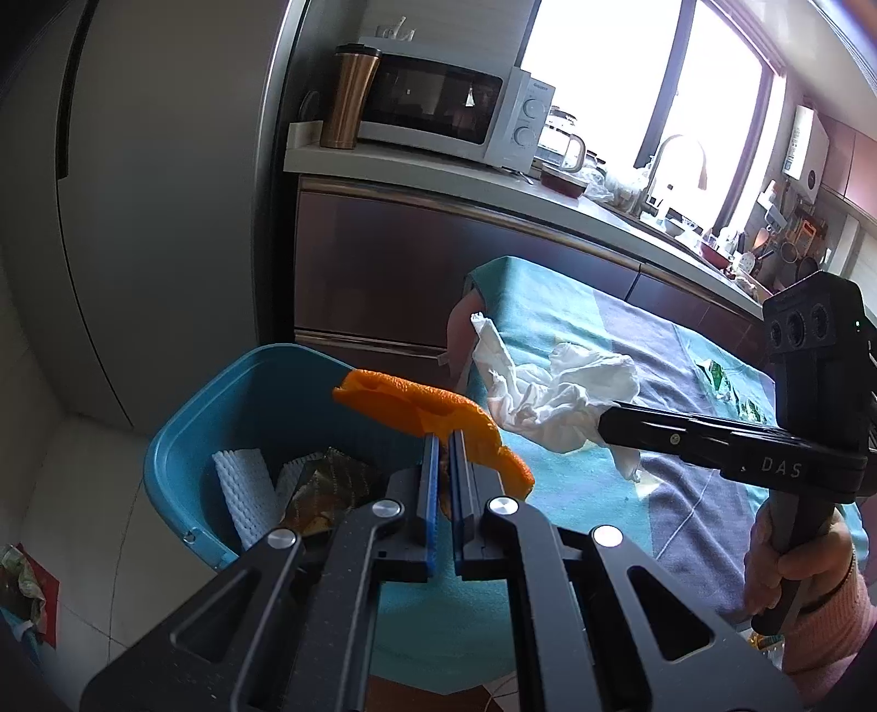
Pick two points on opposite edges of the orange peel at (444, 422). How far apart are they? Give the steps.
Actual size ≈ 8.4 cm
Opposite edges: (349, 371), (530, 469)
Size in pixels = sqrt((530 - 349)^2 + (469 - 371)^2) = 206 px
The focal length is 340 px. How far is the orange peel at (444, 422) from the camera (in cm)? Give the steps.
Depth = focal length * actual size / size in pixels = 340 * 8.4 / 206 = 13.9 cm
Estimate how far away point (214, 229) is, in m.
0.410
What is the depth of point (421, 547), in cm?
6.9
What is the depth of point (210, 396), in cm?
23.2
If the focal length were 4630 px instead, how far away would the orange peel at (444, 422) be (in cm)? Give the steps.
Depth = focal length * actual size / size in pixels = 4630 * 8.4 / 206 = 188.8 cm
